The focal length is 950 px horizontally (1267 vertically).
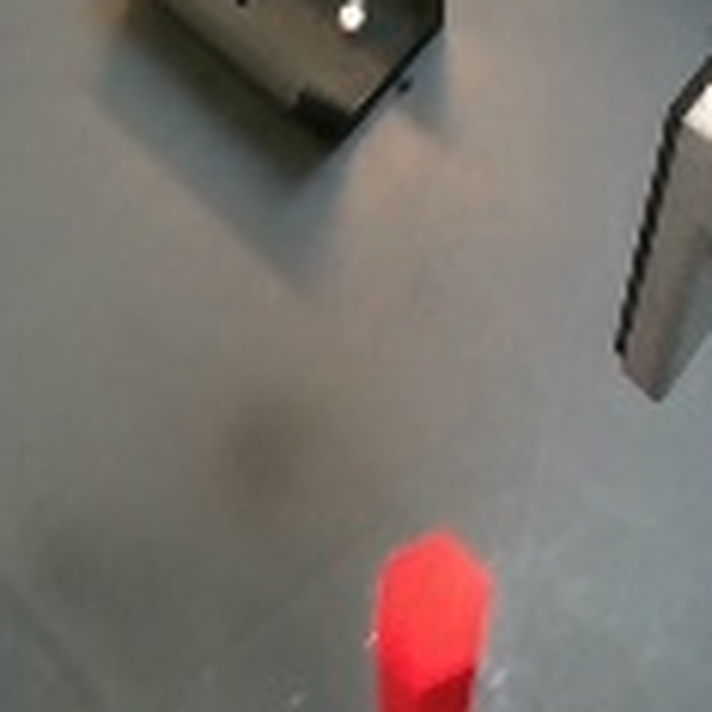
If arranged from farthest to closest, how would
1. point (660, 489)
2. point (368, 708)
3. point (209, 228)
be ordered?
point (209, 228) > point (660, 489) > point (368, 708)

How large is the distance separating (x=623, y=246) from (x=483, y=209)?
0.168 ft

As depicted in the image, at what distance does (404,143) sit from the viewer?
35.9 centimetres

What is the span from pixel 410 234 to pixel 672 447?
0.106 m

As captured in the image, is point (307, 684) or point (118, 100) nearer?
point (307, 684)

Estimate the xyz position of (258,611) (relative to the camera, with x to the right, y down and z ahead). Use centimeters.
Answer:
(-2.9, 5.7, 28.8)

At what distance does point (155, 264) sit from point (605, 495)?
0.166 m

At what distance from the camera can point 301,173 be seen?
355 millimetres

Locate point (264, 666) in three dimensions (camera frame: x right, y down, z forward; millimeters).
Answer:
(-26, 68, 281)

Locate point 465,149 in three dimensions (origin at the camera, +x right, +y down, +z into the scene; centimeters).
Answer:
(4.2, -5.9, 35.7)

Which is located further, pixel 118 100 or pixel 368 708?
pixel 118 100

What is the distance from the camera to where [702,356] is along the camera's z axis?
12.42 inches

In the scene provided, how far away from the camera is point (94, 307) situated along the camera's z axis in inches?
13.15

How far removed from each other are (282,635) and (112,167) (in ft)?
0.505

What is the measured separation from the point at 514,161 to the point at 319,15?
92 millimetres

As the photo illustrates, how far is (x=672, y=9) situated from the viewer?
15.07 inches

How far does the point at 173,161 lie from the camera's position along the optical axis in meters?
0.359

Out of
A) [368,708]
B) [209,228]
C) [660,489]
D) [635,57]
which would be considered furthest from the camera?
[635,57]

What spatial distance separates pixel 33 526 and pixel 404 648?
16.6 cm

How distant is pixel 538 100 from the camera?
0.365m

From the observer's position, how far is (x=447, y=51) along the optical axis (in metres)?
0.378

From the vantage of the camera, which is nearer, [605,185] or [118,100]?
[605,185]

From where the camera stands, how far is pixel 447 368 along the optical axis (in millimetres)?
319
